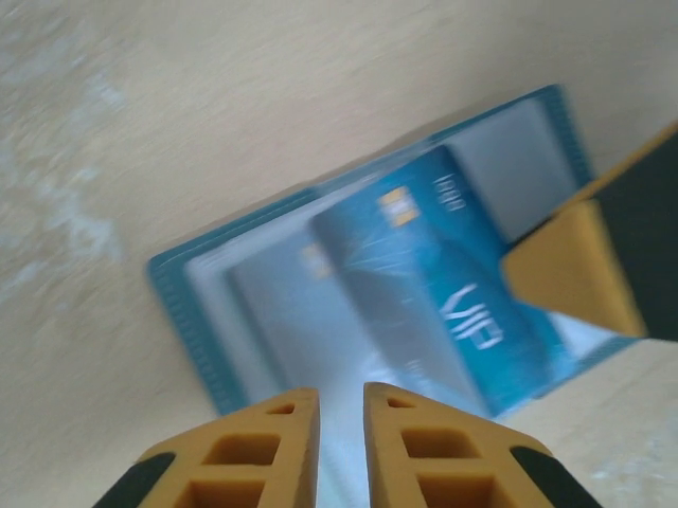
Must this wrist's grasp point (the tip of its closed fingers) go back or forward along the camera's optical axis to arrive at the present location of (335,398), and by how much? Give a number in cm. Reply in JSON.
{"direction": "forward", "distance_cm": 3.3}

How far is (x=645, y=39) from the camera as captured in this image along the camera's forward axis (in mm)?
174

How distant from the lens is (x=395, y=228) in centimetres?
13.3

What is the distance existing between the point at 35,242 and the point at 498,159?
0.152 metres

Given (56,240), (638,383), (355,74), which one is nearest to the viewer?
(56,240)

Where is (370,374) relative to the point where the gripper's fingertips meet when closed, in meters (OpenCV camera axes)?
(0.010, 0.004, 0.035)

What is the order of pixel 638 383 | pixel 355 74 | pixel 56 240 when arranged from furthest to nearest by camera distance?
pixel 638 383, pixel 355 74, pixel 56 240

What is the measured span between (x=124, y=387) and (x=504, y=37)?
0.182 metres

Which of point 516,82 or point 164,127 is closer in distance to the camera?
point 164,127

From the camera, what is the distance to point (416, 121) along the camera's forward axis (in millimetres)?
148

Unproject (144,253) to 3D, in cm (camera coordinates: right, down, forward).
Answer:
(-5.8, 0.1, 12.6)

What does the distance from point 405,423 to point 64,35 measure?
0.143 meters

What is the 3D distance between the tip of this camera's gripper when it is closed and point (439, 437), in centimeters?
2.9

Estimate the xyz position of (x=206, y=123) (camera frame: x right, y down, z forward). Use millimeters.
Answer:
(-41, -41, 132)

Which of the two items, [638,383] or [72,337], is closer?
[72,337]

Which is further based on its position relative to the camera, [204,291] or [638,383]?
[638,383]

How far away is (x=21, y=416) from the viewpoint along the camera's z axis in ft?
0.385

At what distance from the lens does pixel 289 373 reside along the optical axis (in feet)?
0.417

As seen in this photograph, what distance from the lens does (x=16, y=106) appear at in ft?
0.392

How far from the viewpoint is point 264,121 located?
0.136 metres

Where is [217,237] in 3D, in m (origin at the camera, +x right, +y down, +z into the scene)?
(-0.037, -0.004, 0.130)

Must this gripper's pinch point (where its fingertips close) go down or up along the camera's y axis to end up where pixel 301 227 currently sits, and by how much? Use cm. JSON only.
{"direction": "up", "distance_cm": 4.2}

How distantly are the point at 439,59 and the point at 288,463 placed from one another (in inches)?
5.66

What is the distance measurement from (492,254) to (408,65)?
7.4 centimetres

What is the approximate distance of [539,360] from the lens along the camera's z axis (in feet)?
0.458

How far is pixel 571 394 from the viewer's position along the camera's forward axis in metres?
0.160
